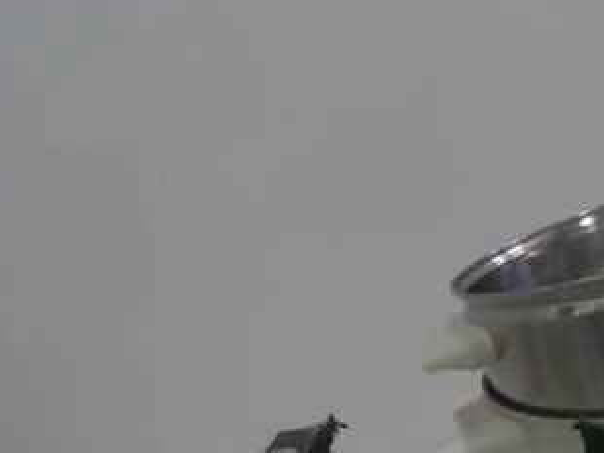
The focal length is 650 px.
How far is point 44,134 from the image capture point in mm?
682

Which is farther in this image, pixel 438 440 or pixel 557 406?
pixel 438 440

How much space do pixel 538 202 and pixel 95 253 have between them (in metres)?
0.482

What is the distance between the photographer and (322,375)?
2.326 ft

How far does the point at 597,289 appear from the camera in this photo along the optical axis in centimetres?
29.0

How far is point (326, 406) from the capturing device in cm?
71.0

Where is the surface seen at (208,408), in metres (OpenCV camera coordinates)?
(-0.096, 0.194, 0.699)

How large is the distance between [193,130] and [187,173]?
1.72 inches

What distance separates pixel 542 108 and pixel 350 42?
23.3cm

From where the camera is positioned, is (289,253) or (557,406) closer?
(557,406)

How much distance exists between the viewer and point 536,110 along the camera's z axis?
2.399 ft

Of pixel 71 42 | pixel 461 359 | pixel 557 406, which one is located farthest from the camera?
pixel 71 42

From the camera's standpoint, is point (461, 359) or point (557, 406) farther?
point (461, 359)

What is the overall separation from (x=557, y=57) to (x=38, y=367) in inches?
25.64

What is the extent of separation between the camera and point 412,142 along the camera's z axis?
71.7 cm

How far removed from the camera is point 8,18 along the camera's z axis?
679 mm

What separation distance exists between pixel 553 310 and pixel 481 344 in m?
0.058

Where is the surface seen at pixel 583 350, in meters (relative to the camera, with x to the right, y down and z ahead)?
(0.139, 0.060, 0.298)

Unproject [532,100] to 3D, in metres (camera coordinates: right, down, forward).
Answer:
(0.267, -0.146, 0.731)

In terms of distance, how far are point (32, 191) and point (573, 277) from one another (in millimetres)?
511

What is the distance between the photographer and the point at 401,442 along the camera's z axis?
28.28 inches

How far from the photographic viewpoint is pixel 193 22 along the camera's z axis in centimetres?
69.6

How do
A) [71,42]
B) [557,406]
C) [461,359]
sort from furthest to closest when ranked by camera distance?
[71,42] → [461,359] → [557,406]
